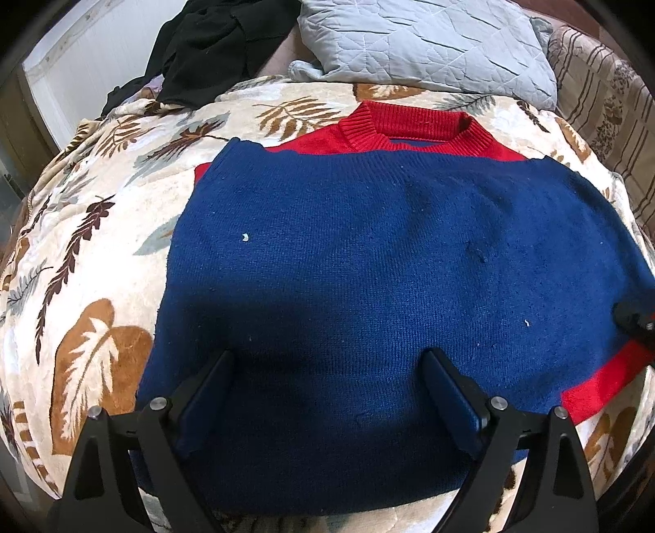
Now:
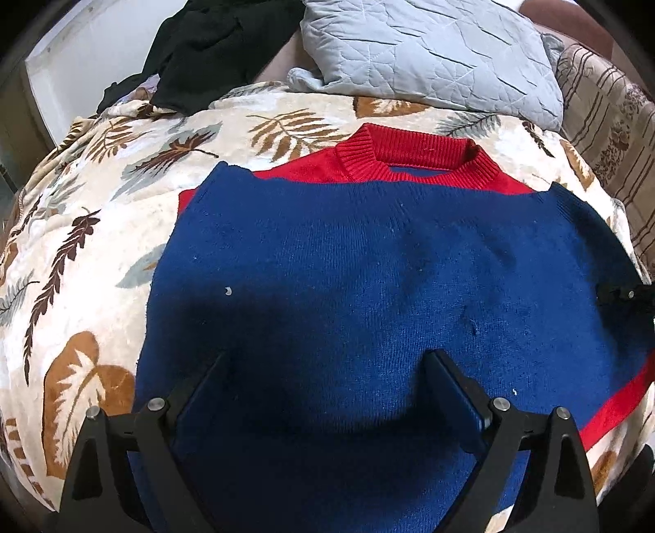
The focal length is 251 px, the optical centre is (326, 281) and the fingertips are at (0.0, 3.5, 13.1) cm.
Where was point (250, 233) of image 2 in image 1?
[265, 192]
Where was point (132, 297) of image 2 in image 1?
[149, 262]
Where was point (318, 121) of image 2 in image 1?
[321, 105]
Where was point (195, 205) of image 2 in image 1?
[212, 172]
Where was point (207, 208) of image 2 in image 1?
[224, 174]
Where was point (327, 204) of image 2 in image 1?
[334, 168]
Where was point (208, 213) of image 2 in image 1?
[225, 177]
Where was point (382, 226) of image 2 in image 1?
[385, 182]
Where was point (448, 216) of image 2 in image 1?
[446, 173]
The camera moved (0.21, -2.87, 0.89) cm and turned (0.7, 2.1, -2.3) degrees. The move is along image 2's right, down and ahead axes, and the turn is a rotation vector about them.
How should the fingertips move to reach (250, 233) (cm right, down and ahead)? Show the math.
Match in image 1: (265, 192)
Lens distortion: too large to triangulate
Depth ≈ 14.0 cm
Right of the camera ≈ -4.4 cm
Down from the camera ≈ -2.7 cm
From the fingertips = (right, down, depth) − fingertips = (-4.4, -2.7, 14.0) − (0.0, 3.5, 13.1) = (-4.4, -6.2, 0.9) cm
Would the fingertips close on that exact spot? no
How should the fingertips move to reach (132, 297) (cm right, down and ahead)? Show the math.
Match in image 1: (149, 262)
Lens distortion: too large to triangulate
Depth ≈ 13.9 cm
Right of the camera ≈ -13.8 cm
Down from the camera ≈ 1.2 cm
From the fingertips = (right, down, depth) − fingertips = (-13.8, 1.2, 13.9) − (0.0, 3.5, 13.1) = (-13.8, -2.3, 0.8) cm
Would the fingertips close on that exact spot? no
